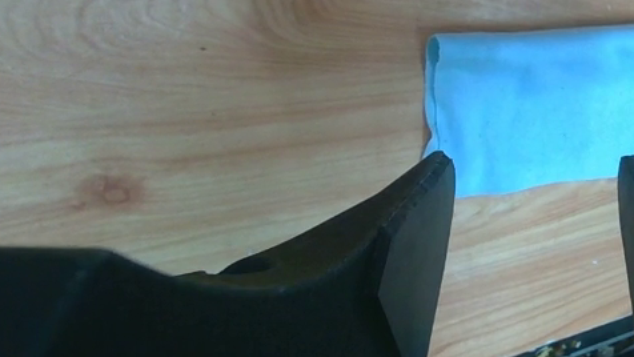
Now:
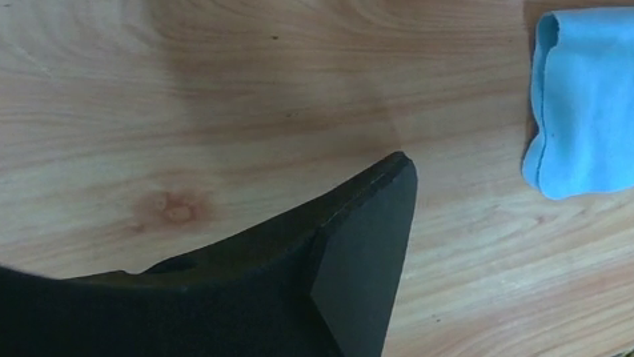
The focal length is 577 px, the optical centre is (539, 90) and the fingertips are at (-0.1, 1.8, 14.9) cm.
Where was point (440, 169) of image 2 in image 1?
[347, 167]
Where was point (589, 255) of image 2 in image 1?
[487, 253]
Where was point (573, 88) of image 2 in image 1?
[461, 101]
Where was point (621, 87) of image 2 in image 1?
[505, 101]
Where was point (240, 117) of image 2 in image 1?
[171, 114]
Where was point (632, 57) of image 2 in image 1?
[512, 76]
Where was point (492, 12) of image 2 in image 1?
[388, 34]
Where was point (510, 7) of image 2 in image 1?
[404, 30]
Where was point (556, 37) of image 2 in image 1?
[438, 56]
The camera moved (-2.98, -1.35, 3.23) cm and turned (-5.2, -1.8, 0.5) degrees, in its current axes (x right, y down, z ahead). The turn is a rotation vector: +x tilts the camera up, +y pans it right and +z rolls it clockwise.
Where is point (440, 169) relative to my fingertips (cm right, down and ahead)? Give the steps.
Match in image 1: (347, 167)
Lens distortion: small
Without the rotation = (347, 167) rotated by (5.2, 1.8, -0.5) degrees = (369, 115)
Parallax in x = 369 - 440 = -71 px
Pixels from centre = 369 - 539 = -170 px
Depth = (focal length × move right - pixels from centre × move ahead) / parallax = (577 × (-2.98) - (-170) × 3.23) / (-71) = (-1719.46 - (-549.1)) / (-71) = -1170.36 / (-71) = 16.5 cm
Right of the camera = (x - centre x) × depth / focal length = (440 - 539) × 16.5 / 577 = -2.8 cm
Down from the camera = (y - centre y) × depth / focal length = (169 - 90) × 16.5 / 577 = 2.3 cm
From the fingertips = (right, down, depth) - fingertips = (-2.8, 2.3, 16.5) - (-0.1, 1.8, 14.9) = (-2.7, 0.5, 1.6) cm
Is that point where the fingertips would close? maybe
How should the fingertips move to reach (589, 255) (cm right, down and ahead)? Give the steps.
Match in image 1: (487, 253)
Lens distortion: small
Without the rotation = (487, 253) rotated by (5.2, 1.8, -0.5) degrees = (507, 198)
Parallax in x = 507 - 589 = -82 px
Pixels from centre = 507 - 539 = -32 px
Depth = (focal length × move right - pixels from centre × move ahead) / parallax = (577 × (-2.98) - (-32) × 3.23) / (-82) = (-1719.46 - (-103.36)) / (-82) = -1616.1 / (-82) = 19.7 cm
Right of the camera = (x - centre x) × depth / focal length = (589 - 539) × 19.7 / 577 = 1.7 cm
Down from the camera = (y - centre y) × depth / focal length = (255 - 90) × 19.7 / 577 = 5.6 cm
From the fingertips = (right, down, depth) - fingertips = (1.7, 5.6, 19.7) - (-0.1, 1.8, 14.9) = (1.8, 3.8, 4.8) cm
Is that point where the fingertips would close? no
